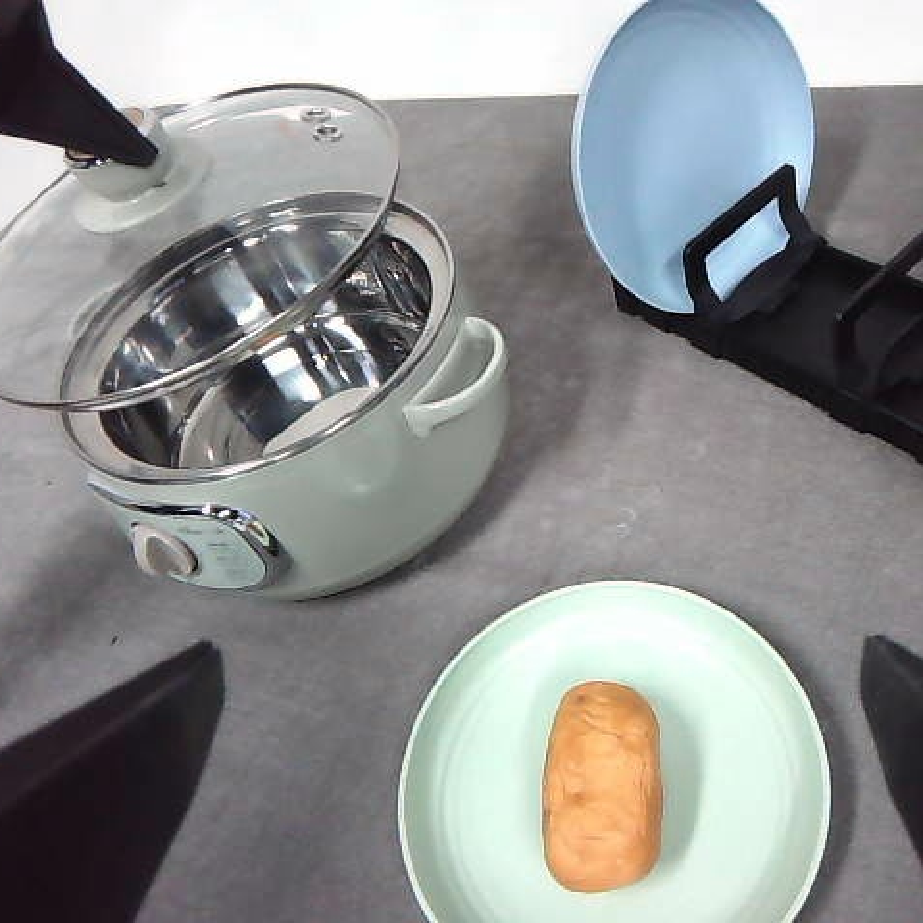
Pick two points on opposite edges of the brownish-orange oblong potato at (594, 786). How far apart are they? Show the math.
Physical size ≈ 5.2 cm
Edge pixels: (543, 786), (662, 786)
Size in the image = 662 - 543 = 119 px
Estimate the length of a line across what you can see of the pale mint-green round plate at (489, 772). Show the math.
Physical size ≈ 19.8 cm
Edge pixels: (406, 751), (825, 751)
Size in the image = 825 - 406 = 419 px
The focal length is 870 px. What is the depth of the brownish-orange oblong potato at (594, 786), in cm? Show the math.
Distance from the camera = focal length * physical size / size in the image = 870 * 5.2 / 119 = 38.0 cm
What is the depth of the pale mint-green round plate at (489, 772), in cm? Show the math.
Distance from the camera = focal length * physical size / size in the image = 870 * 19.8 / 419 = 41.1 cm
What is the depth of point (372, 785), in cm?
45.2
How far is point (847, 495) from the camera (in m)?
0.499
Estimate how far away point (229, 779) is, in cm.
47.1
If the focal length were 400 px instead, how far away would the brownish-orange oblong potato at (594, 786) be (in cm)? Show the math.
Distance from the camera = focal length * physical size / size in the image = 400 * 5.2 / 119 = 17.5 cm
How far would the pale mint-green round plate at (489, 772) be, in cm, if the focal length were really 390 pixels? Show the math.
Distance from the camera = focal length * physical size / size in the image = 390 * 19.8 / 419 = 18.4 cm
